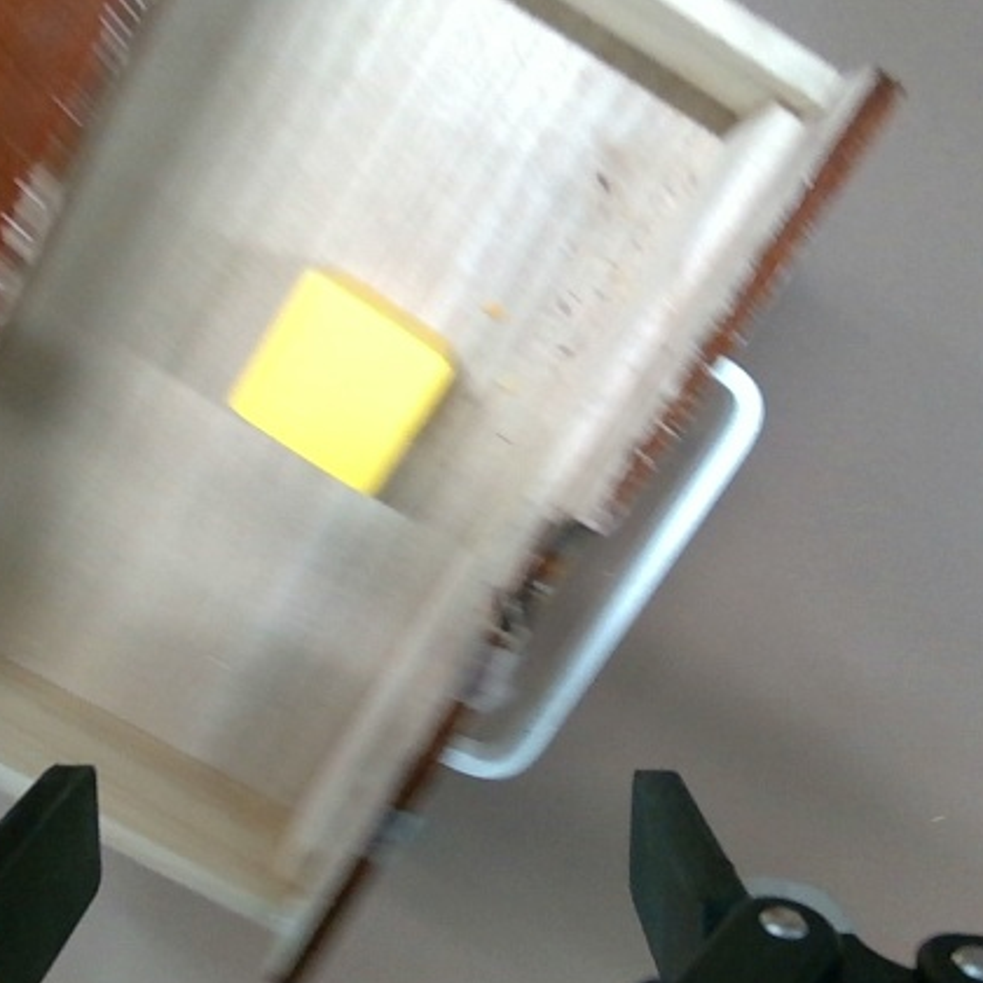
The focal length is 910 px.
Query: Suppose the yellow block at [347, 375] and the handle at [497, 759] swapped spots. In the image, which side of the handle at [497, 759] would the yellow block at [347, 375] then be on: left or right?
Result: right
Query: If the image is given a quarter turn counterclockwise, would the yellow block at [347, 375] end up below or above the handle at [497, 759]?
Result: below
